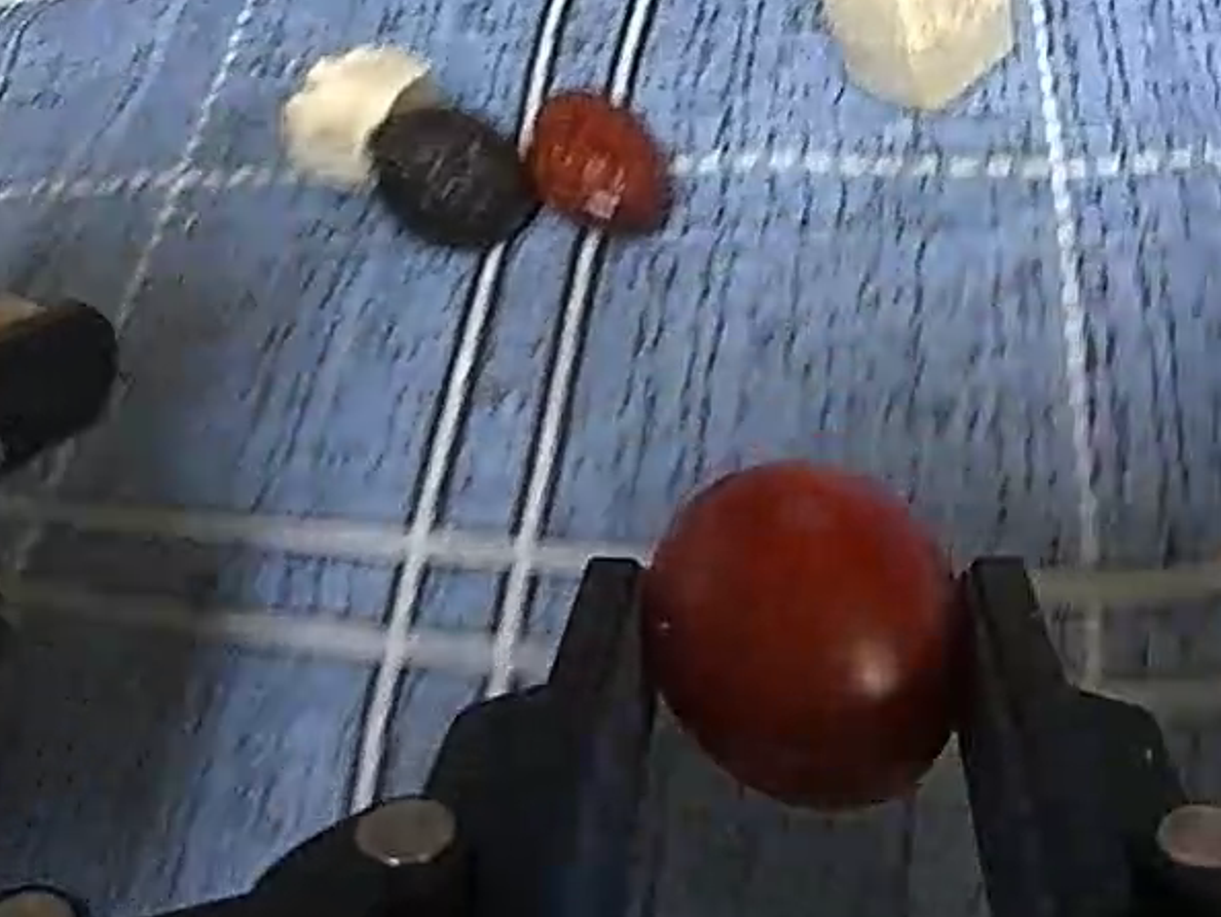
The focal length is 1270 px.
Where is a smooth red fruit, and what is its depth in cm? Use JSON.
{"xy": [804, 609], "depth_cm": 9.7}
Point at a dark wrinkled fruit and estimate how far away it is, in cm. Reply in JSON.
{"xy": [451, 173], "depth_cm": 17.2}
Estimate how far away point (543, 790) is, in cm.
8.0
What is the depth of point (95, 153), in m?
0.207
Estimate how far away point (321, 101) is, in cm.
17.9
